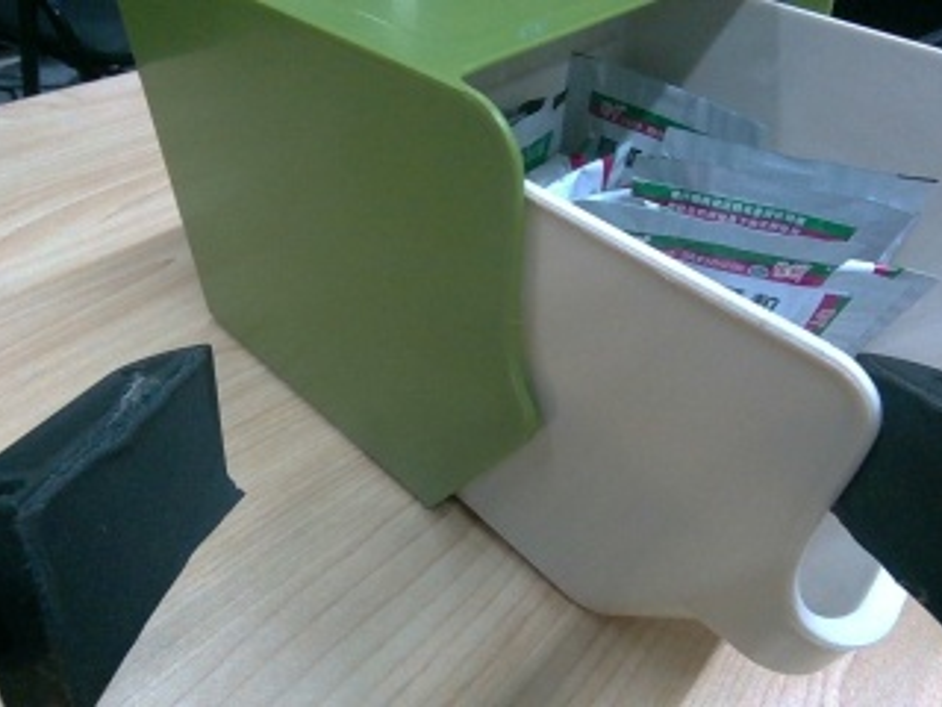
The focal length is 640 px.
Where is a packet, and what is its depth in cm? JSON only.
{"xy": [622, 107], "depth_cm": 20.2}
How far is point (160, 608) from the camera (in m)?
0.17
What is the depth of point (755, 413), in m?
0.09
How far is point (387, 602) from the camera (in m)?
0.17
